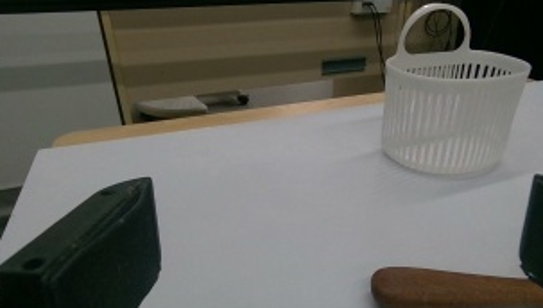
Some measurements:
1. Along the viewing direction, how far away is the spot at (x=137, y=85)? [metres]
1.43 m
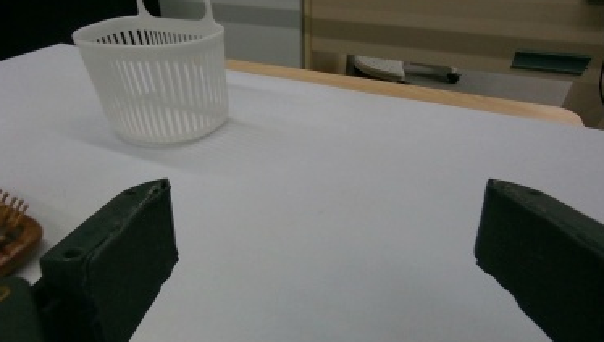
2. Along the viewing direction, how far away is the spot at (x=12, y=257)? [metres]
0.20 m
